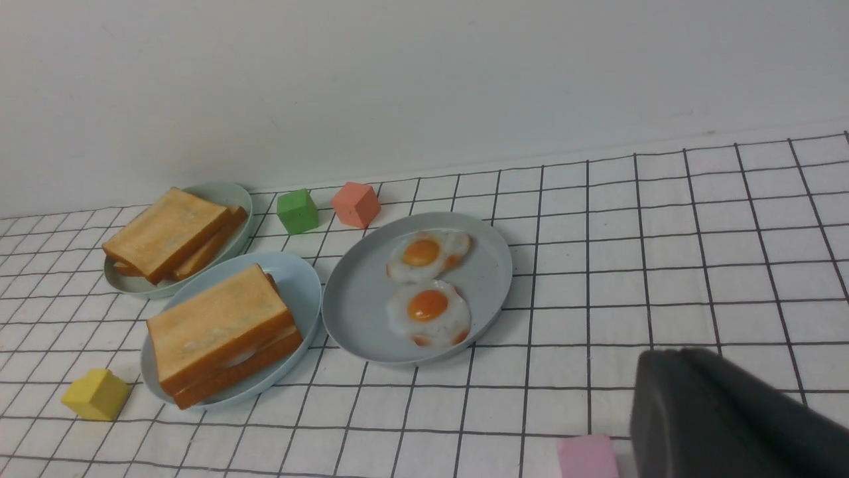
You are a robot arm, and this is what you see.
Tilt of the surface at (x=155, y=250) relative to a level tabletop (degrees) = 0
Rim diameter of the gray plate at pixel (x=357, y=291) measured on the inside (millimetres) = 174
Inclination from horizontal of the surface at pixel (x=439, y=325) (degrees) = 2
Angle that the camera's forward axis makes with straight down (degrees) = 48
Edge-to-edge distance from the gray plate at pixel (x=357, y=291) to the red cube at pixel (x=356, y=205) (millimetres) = 38
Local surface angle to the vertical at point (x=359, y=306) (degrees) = 88
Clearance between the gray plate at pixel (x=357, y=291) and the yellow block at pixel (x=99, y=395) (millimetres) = 202
